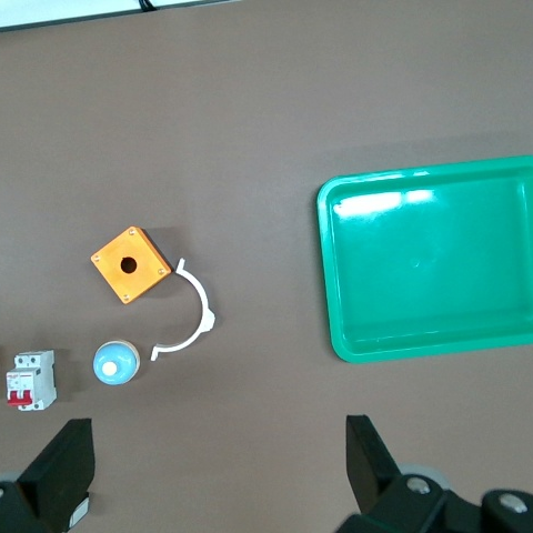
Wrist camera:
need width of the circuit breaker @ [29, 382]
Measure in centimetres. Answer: 6.2
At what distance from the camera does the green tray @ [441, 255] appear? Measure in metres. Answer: 0.625
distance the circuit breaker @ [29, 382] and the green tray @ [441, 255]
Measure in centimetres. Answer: 60.1
